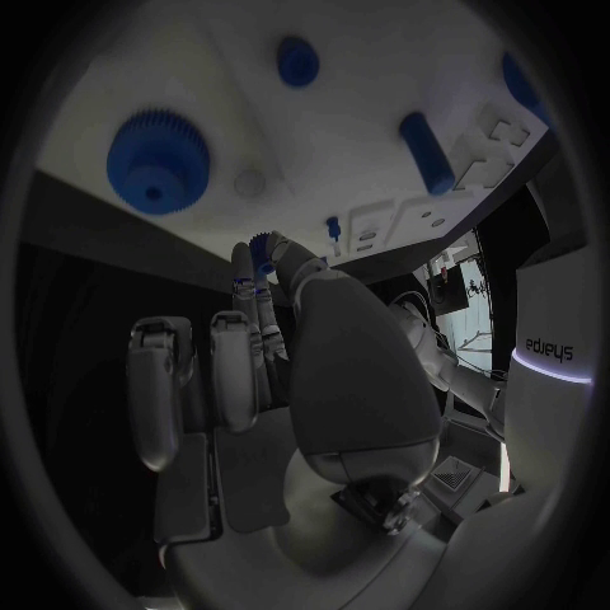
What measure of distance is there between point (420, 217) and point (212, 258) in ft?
0.90

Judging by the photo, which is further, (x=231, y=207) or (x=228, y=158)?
(x=231, y=207)

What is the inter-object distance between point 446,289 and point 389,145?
6.530ft

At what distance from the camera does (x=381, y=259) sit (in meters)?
0.38

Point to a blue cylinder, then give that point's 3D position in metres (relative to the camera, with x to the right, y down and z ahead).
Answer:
(427, 153), at (0.063, -0.061, 0.059)

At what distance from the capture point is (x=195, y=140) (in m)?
0.06

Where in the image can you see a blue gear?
(159, 158)

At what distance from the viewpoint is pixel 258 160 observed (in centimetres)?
9.3

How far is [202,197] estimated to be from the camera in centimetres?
10.4

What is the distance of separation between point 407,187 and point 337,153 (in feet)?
0.35

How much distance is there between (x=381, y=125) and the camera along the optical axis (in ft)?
0.22

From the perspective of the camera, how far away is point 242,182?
10.6 cm

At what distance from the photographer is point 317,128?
68 millimetres

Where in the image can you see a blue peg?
[295,60]

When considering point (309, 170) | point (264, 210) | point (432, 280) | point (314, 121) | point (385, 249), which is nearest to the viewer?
point (314, 121)

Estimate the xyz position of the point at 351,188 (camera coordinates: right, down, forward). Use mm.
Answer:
(45, -84, 137)

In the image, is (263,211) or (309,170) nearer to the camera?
(309,170)

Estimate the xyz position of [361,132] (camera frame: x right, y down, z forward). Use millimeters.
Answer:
(33, -75, 72)

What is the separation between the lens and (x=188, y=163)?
6.5cm

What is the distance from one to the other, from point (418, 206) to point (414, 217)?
28mm
